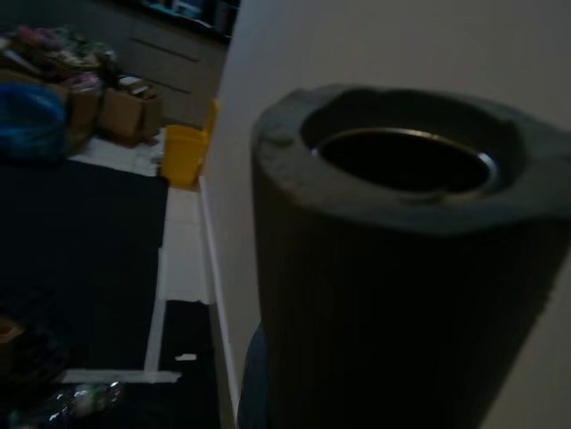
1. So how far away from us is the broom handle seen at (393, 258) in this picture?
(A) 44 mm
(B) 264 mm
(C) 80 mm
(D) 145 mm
C
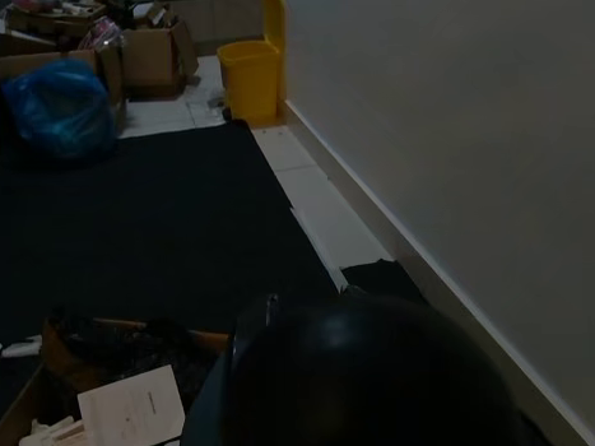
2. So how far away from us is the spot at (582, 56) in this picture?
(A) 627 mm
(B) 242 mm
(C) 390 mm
A
